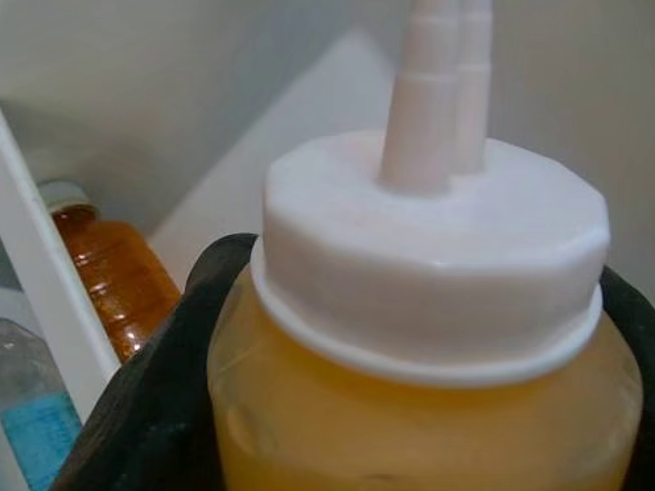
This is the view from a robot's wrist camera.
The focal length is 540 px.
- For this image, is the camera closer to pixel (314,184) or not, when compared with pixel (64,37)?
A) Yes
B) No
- A) Yes
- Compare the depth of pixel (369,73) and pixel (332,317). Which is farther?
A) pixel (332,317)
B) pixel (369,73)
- B) pixel (369,73)
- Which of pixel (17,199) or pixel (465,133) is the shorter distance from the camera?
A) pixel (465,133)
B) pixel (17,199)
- A) pixel (465,133)
